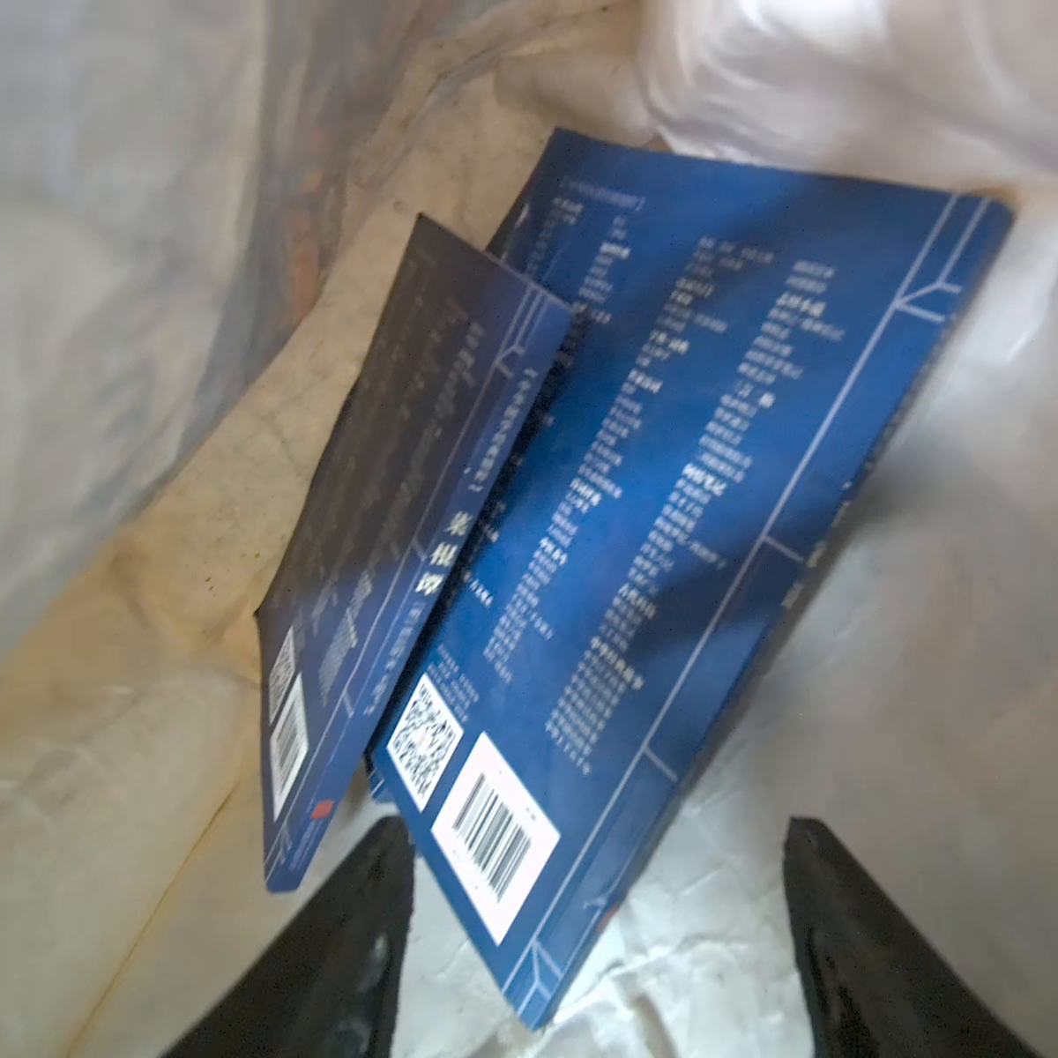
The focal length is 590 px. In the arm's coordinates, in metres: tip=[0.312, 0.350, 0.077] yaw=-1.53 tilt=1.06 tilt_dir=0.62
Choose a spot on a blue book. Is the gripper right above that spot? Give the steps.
Blue book: at (677, 513)
Spot straight below the gripper: (782, 828)
Gap right in the image ≈ -0.009 m
Gap up in the image ≈ 0.067 m
Image right, in the arm's axes = (cos(yaw), sin(yaw)) = (cos(-1.53), sin(-1.53)) = (0.041, -0.999)
Image up, in the arm's axes = (-sin(yaw), cos(yaw)) = (0.999, 0.041)
Move = gap right · image right + gap up · image up = -0.009 · (0.041, -0.999) + 0.067 · (0.999, 0.041) = (0.067, 0.012) m
Target = tip + move = (0.312, 0.350) + (0.067, 0.012) = (0.379, 0.362) m
Distance to move = √(0.067² + 0.012²) = 0.068 m
Lined up (within 0.02 m)? 0.068 ≥ 0.02, so no
